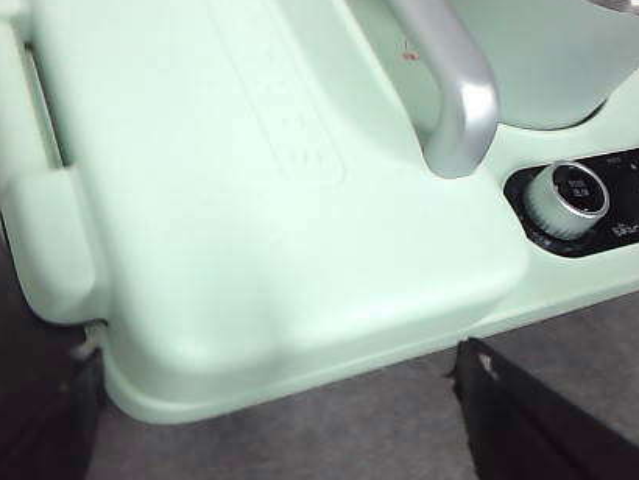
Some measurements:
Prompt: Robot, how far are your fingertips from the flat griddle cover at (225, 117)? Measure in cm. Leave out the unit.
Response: 16.4

